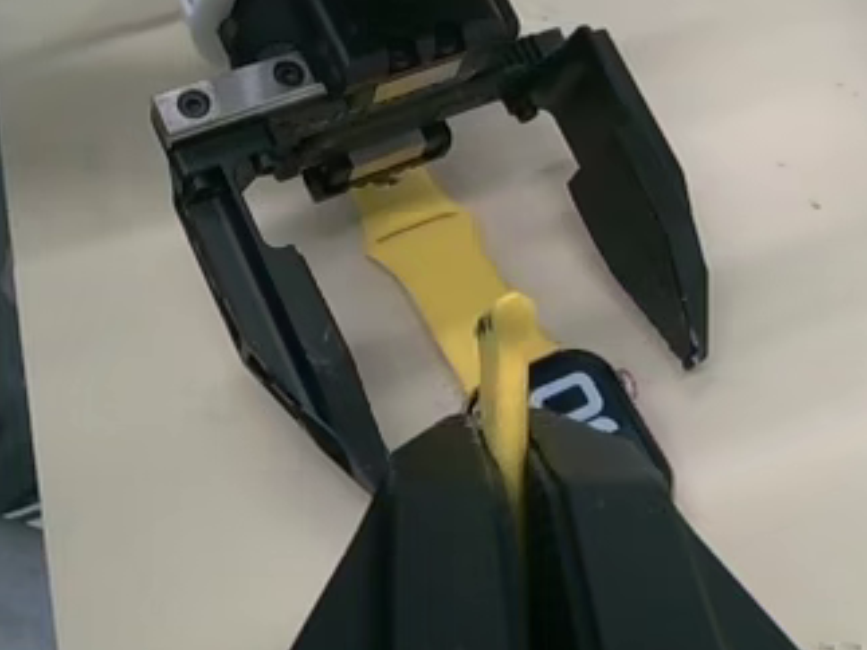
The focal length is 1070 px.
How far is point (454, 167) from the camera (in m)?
0.274
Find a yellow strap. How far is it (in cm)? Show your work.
Pixel: (422, 235)
Edge pixels: (408, 296), (482, 243)
Span in pixels = √((482 - 408)² + (296 - 243)²) = 91 px
Physical span ≈ 2.2 cm
Depth = focal length × physical span / span in pixels = 1070 × 2.2 / 91 = 25.9 cm
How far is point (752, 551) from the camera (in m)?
0.202
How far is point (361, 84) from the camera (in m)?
0.207
